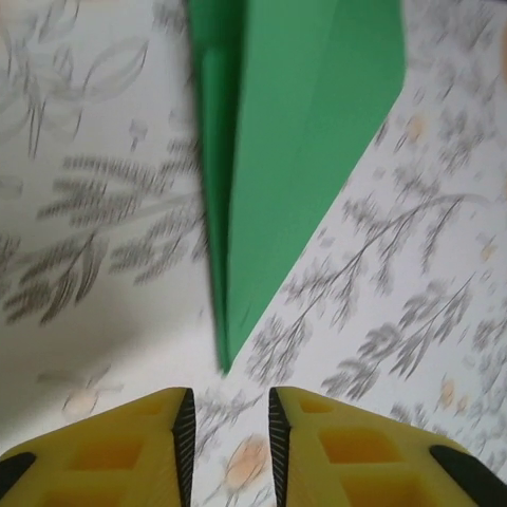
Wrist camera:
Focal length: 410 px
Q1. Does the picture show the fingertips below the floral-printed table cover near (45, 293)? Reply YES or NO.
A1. YES

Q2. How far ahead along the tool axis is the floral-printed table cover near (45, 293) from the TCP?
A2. 0.7 inches

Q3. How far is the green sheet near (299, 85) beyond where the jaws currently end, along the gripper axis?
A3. 2.9 inches

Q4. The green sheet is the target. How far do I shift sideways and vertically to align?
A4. right: 0.9 inches / up: 2.5 inches

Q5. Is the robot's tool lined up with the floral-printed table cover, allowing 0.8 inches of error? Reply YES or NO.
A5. NO

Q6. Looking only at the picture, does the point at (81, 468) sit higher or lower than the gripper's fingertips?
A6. lower

